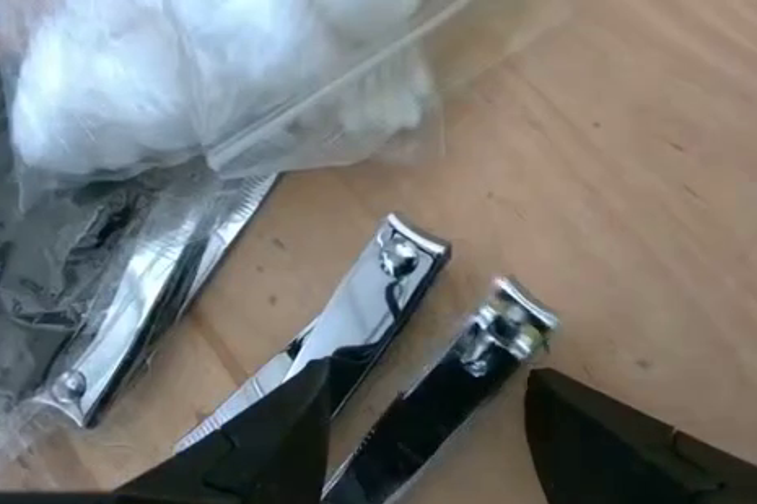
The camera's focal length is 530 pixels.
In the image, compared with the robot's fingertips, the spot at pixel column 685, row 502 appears lower.
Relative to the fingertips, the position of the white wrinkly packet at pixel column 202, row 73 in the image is higher.
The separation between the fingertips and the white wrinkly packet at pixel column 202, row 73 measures 7.5 centimetres.
